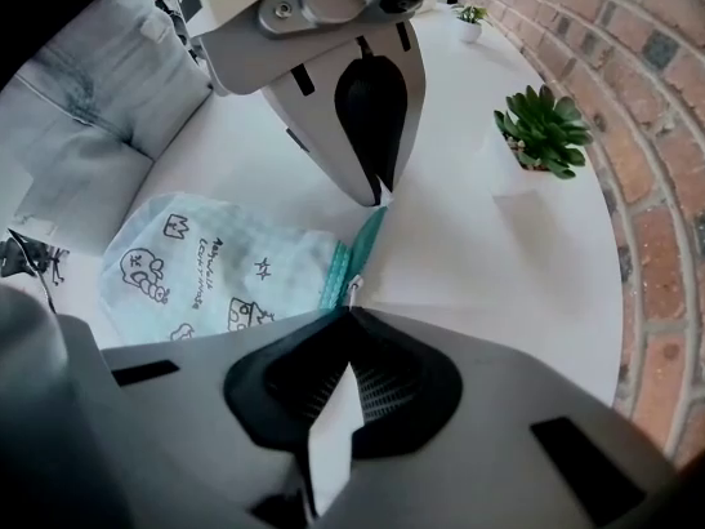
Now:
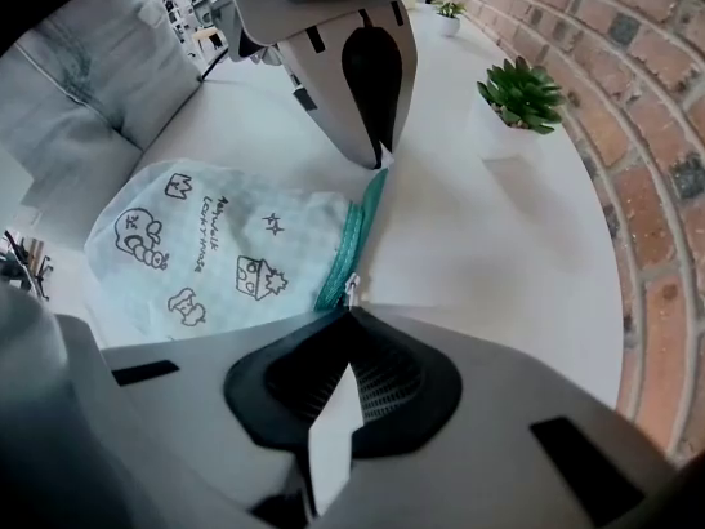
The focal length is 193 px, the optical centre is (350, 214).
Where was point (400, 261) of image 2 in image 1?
[388, 306]
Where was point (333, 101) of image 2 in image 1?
[324, 145]
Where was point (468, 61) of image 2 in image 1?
[488, 70]
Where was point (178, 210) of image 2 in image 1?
[177, 250]
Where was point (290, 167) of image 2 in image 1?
[289, 196]
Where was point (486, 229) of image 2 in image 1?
[485, 276]
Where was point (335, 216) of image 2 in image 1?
[322, 258]
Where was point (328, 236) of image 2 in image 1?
[313, 280]
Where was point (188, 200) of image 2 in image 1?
[186, 241]
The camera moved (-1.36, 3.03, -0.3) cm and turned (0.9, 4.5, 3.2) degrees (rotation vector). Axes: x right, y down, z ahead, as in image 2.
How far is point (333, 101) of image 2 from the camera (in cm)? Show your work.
Match in image 1: (324, 145)
Lens distortion: too large to triangulate
Depth by eye: about 9.6 cm
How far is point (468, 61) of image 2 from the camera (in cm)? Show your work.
Match in image 1: (488, 70)
Lens distortion: too large to triangulate
Depth by eye: about 25.5 cm
